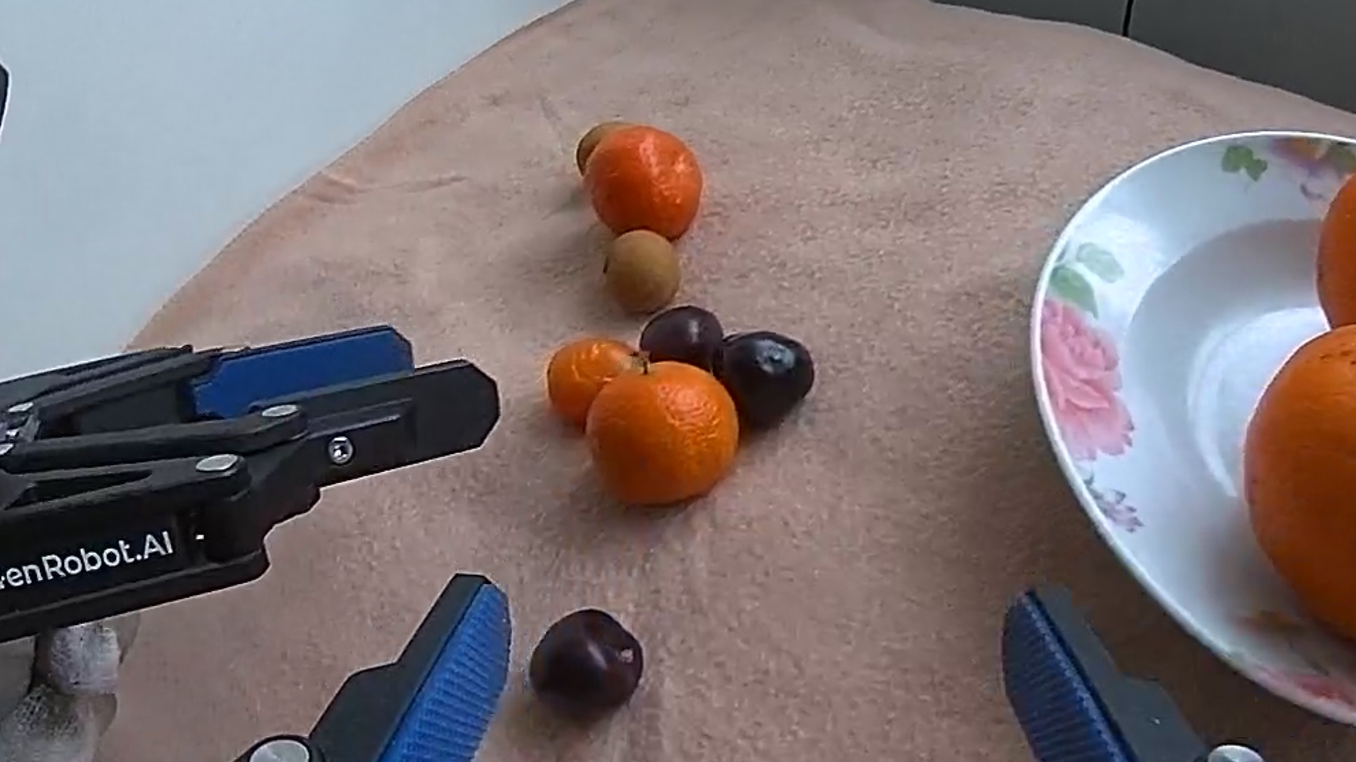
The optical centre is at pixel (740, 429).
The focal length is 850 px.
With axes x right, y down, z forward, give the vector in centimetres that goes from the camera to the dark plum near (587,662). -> (-3.3, 6.0, 16.5)
